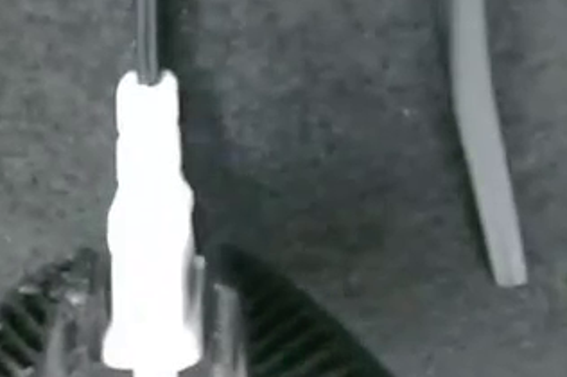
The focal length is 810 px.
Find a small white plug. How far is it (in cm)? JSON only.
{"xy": [151, 338], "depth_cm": 11.7}
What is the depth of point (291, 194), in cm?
12.1
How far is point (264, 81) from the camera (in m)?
0.110
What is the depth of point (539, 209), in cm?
11.8
